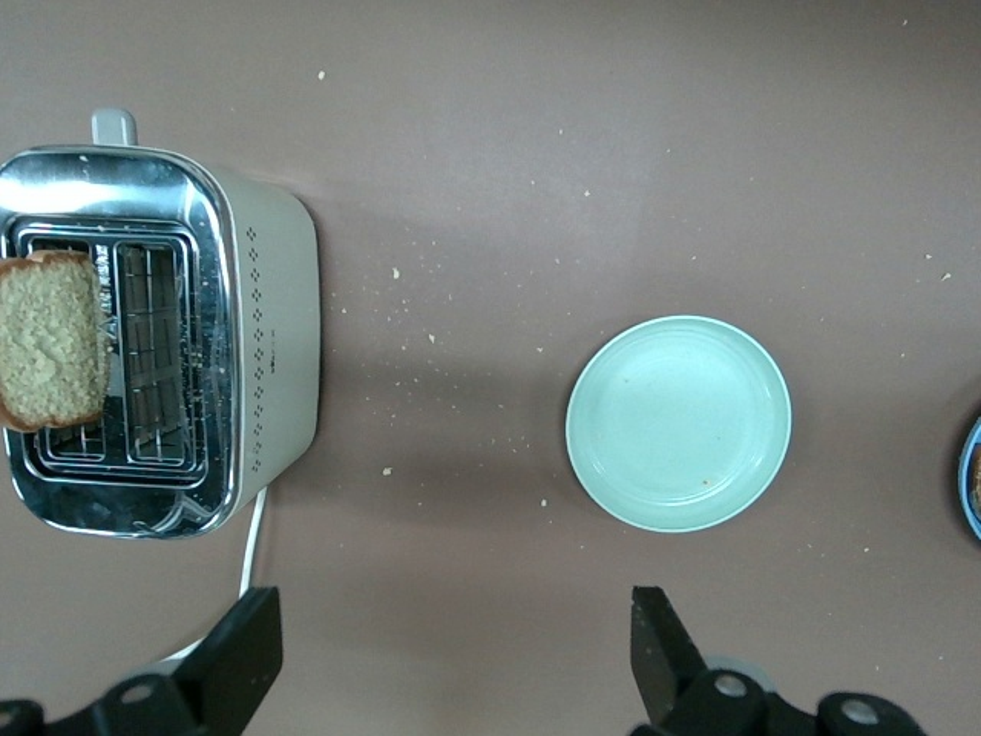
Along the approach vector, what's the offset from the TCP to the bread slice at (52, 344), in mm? Looks like 194 mm.
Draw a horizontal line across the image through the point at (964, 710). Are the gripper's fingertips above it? Yes.
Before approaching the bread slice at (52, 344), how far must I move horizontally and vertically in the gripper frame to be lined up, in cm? You'd move 25.5 cm to the left and 6.4 cm up.
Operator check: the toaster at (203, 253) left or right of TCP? Left, judging by the image.
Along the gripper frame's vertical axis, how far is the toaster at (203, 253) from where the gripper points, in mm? The TCP, moving up or down in the gripper's frame to center on the toaster at (203, 253), needs to go 117 mm up.
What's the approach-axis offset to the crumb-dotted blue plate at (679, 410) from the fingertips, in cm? Looks like 37.8 cm.
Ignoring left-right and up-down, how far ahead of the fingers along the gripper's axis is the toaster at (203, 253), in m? About 0.198 m along the axis.
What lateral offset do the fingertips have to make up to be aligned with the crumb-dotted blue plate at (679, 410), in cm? Maybe 17.7 cm to the right.
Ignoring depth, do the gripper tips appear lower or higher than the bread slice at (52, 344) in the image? In the image, the gripper tips appear lower than the bread slice at (52, 344).
